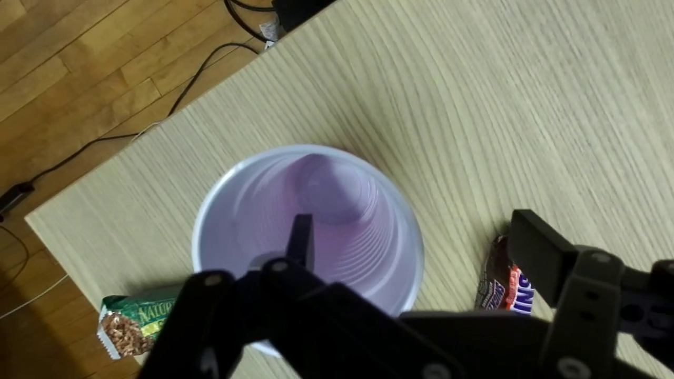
1. From where the camera sits, does point (142,266) lie nearer than point (608,85)?
nope
2. Taking point (136,196) as the closer one, how much farther is point (94,137) in inches?
28.9 inches
3. What's the camera depth reading for point (2,141) in inches?
41.0 inches
4. Assess if point (72,79) is at a larger distance from the camera than point (408,146).
yep
5. Please compute the straight-line distance between point (142,266) and point (136,196). Report lengths in inches.
2.2 inches
